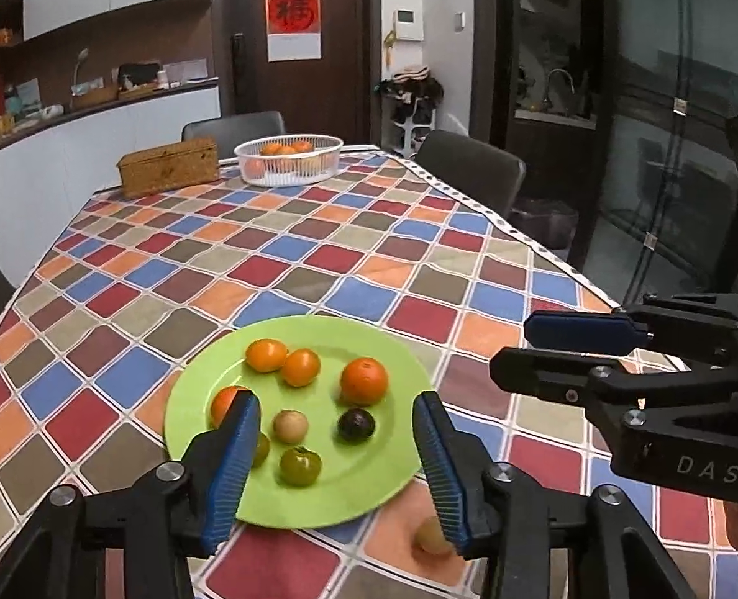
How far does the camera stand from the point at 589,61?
2299mm

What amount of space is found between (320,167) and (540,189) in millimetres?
1856

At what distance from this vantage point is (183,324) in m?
0.39

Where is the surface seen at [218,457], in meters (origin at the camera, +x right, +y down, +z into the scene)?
(-0.038, 0.041, 0.087)

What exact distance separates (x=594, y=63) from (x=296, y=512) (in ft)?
11.60

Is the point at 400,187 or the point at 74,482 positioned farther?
the point at 400,187

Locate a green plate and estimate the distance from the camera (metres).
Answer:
(378,477), 0.241 metres

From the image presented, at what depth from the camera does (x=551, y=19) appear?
1884mm

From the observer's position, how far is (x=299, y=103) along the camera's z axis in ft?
7.03

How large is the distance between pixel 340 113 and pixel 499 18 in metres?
1.19

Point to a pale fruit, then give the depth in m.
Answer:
(291,426), 0.264 m

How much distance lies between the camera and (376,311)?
0.43 meters

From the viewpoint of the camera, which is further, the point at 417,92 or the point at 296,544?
the point at 417,92

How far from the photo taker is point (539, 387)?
125 millimetres

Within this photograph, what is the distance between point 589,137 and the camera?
213.5 centimetres

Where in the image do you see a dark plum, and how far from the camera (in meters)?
[356,424], 0.270 meters

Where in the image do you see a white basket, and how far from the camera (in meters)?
[289, 159], 0.777 meters

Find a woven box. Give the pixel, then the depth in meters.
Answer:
(168,167), 0.780 meters

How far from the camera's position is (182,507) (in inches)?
2.74

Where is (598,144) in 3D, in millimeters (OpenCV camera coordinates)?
(897, -590, 1197)

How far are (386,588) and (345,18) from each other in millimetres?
2608

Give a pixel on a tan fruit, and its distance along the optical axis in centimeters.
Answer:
(431, 537), 20.0 centimeters

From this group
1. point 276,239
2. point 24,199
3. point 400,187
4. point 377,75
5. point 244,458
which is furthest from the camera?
point 377,75
